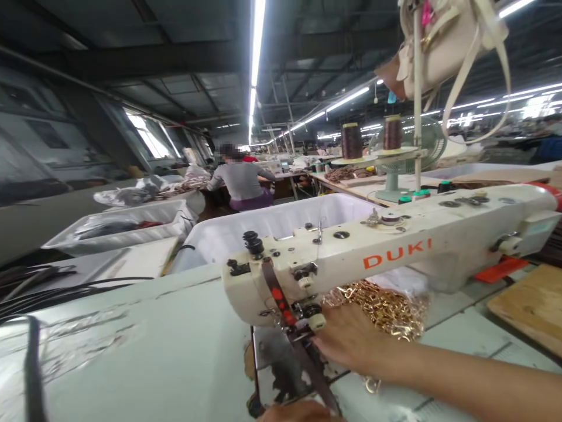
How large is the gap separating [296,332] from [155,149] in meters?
10.521

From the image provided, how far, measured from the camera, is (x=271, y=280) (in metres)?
0.156

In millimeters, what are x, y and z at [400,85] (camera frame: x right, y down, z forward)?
(334, -474, 451)

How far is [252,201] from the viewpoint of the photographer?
1.879 m

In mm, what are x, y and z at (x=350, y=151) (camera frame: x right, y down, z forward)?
(182, -205, 446)

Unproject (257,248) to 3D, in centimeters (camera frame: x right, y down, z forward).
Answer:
(-2.6, 5.8, 22.2)

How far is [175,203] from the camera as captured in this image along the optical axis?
1.754 m

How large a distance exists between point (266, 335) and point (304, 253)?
0.805ft

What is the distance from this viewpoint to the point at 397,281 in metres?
0.289

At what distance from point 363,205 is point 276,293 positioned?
105.0 cm

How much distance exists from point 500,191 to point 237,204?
6.044 feet

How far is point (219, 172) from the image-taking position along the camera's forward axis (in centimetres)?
176.6

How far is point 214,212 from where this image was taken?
234.3 centimetres

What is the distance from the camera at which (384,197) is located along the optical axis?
924mm

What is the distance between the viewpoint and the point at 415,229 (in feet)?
0.678

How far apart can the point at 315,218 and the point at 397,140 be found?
0.892m

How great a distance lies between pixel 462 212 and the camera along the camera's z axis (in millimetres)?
219
